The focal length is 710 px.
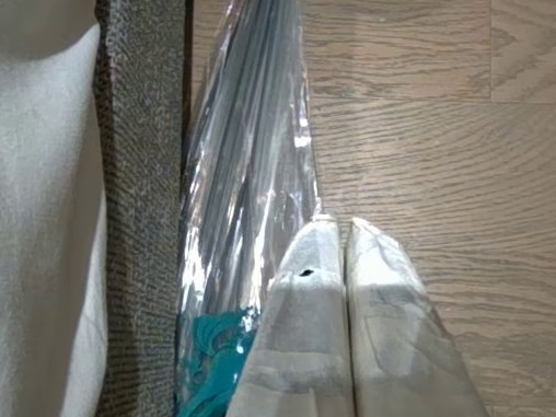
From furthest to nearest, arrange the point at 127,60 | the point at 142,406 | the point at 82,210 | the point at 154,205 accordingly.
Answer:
1. the point at 154,205
2. the point at 142,406
3. the point at 127,60
4. the point at 82,210

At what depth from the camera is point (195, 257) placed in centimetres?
54.8

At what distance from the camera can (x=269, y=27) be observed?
2.045 ft

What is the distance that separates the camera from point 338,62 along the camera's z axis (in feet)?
2.090

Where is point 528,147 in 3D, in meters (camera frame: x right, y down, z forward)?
(0.216, -0.052, 0.621)

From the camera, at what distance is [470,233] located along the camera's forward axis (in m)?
0.609

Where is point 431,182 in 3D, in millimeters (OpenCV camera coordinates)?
(132, -22, 617)

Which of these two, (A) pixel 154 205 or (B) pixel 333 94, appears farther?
(B) pixel 333 94

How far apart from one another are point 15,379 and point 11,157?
0.202ft

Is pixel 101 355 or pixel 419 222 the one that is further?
pixel 419 222

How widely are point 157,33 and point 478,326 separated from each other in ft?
1.189

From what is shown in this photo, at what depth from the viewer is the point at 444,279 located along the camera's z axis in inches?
23.75

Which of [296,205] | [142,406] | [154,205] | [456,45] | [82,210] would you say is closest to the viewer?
[82,210]

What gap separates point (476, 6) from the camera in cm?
64.4

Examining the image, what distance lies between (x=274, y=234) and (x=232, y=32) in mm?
189

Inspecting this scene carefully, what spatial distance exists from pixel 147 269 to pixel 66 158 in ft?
0.527

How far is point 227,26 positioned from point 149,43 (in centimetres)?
27.0

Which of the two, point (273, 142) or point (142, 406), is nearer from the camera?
point (142, 406)

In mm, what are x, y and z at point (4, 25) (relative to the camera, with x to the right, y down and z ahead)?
(-79, -52, 208)

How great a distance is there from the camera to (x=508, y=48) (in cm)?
63.6

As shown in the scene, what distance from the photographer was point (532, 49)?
2.087 feet

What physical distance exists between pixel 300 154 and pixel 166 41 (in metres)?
0.192

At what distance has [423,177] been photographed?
0.618m
